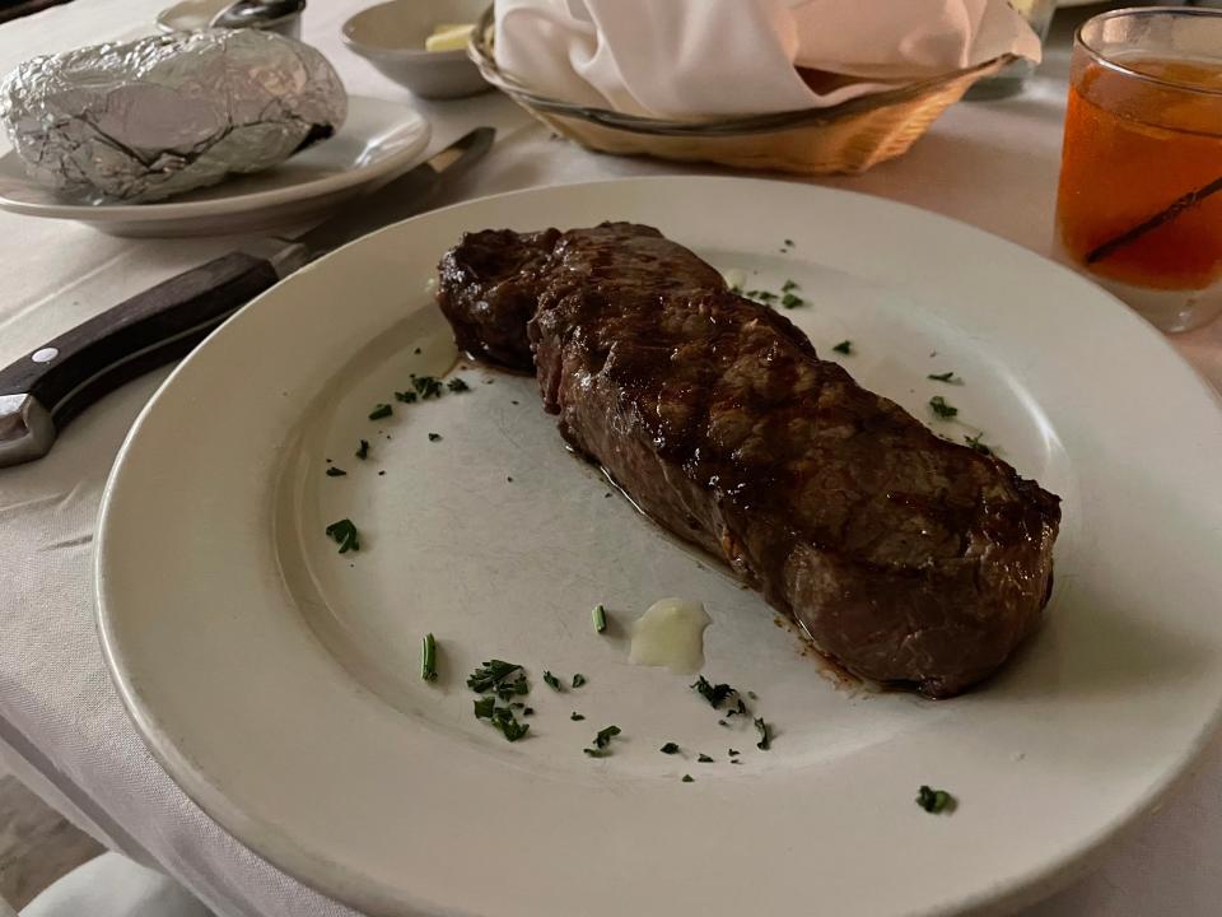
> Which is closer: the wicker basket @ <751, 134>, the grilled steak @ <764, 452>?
That would be the grilled steak.
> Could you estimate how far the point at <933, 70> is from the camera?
59.4cm, roughly.
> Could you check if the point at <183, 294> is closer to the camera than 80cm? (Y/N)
Y.
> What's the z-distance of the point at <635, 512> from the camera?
It's roughly 46.2cm from the lens.
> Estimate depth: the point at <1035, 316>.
Depth: 49.9cm.
